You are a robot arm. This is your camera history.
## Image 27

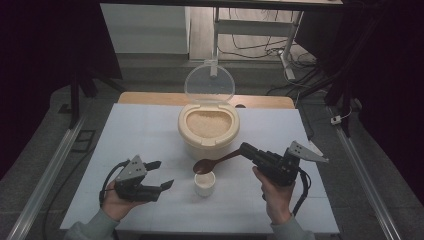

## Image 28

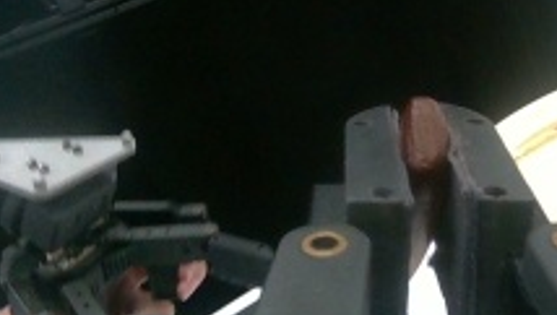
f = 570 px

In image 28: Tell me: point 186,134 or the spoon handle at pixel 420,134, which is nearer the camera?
the spoon handle at pixel 420,134
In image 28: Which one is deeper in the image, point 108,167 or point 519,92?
point 519,92
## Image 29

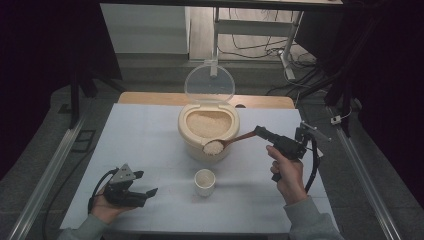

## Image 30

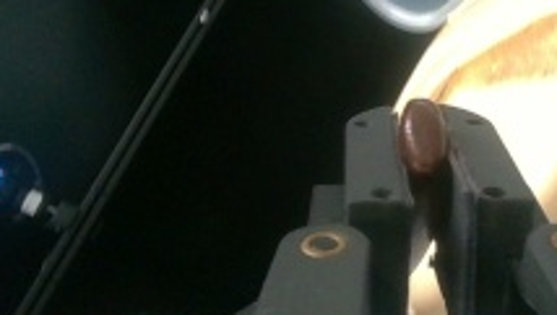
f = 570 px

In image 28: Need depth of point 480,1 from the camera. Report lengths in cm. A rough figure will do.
147 cm
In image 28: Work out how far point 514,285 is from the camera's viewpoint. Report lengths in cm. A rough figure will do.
8 cm
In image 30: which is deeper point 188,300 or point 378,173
point 188,300
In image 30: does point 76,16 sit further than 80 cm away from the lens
yes
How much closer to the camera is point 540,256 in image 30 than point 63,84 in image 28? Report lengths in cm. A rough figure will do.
109 cm
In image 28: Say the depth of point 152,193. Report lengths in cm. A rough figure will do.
124 cm
